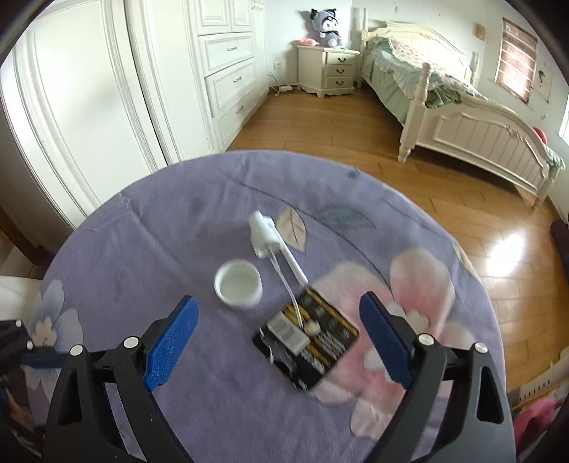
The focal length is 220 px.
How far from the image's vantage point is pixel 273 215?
0.695 feet

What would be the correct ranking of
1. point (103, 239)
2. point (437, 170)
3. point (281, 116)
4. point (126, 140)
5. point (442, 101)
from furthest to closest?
point (281, 116) > point (437, 170) > point (442, 101) > point (126, 140) > point (103, 239)

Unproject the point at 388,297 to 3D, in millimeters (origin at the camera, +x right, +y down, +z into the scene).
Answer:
(91, 49, 160)

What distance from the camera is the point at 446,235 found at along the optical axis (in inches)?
7.35

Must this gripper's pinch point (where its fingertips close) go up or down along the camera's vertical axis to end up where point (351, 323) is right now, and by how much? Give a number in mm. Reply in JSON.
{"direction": "down", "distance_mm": 28}

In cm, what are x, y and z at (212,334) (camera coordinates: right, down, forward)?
(-5.0, 7.4, 14.9)

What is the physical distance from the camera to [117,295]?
0.167 metres

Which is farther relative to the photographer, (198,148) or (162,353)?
(198,148)

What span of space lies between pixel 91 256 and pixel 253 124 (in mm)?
1626

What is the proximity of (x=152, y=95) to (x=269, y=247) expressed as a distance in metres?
0.697

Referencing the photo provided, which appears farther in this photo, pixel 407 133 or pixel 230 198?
pixel 407 133

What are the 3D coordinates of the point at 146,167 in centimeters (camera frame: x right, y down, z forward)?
(-44.3, -23.4, 60.9)

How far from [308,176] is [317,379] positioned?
0.202 meters

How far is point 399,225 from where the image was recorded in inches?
7.77

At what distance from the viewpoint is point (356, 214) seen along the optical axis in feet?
0.683

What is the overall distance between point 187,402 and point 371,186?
274 mm

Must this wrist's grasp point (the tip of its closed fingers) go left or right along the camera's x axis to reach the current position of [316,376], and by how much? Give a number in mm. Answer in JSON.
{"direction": "right", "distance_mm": 25}

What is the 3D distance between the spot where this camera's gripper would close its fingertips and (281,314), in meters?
0.033

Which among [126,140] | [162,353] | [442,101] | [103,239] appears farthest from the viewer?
[442,101]

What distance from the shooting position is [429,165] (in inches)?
47.46

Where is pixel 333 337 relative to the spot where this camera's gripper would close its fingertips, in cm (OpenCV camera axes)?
(3.8, 3.5, 1.4)

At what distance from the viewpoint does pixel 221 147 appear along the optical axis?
1.172 meters

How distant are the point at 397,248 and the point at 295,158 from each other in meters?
0.161

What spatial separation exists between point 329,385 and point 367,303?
7.5cm

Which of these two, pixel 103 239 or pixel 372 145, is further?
pixel 372 145

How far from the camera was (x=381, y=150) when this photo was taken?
4.208ft

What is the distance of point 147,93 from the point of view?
48.7 centimetres
